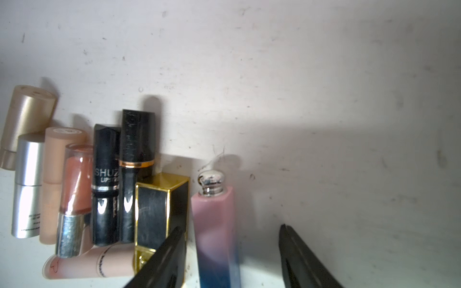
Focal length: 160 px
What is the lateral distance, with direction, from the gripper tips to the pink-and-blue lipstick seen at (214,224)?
left 1.0 centimetres

